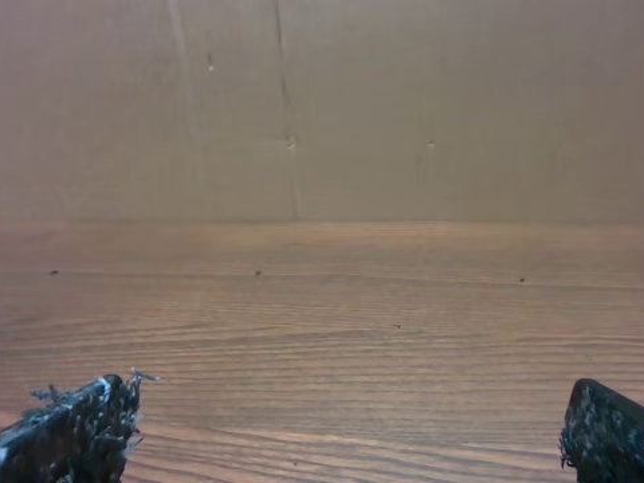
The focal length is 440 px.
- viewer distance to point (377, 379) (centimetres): 35.1
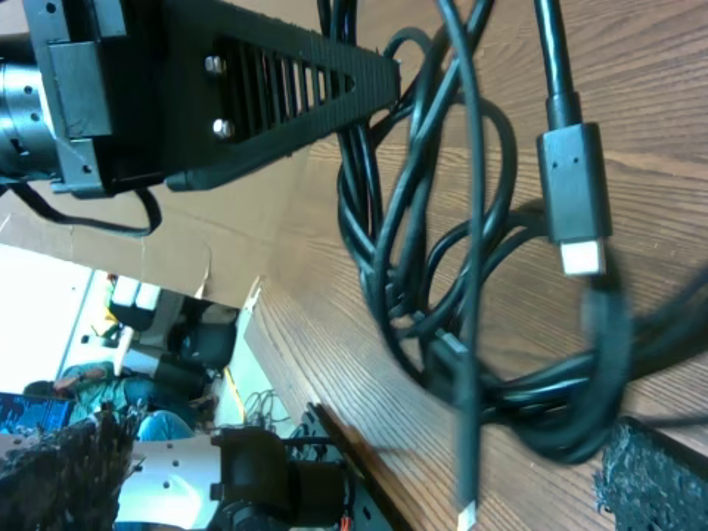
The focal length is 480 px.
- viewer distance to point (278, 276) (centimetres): 91.7
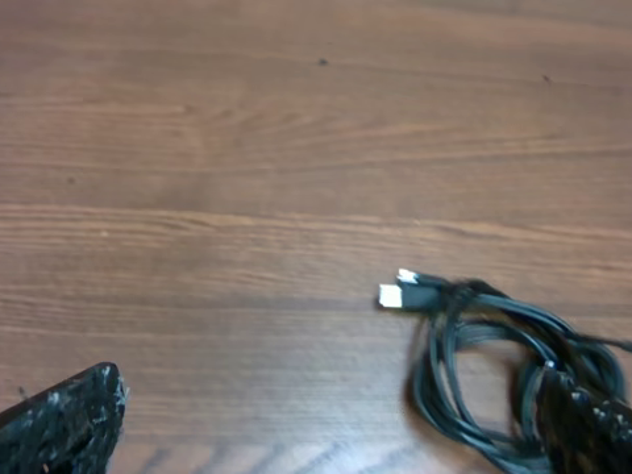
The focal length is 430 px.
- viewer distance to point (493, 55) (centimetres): 50.0
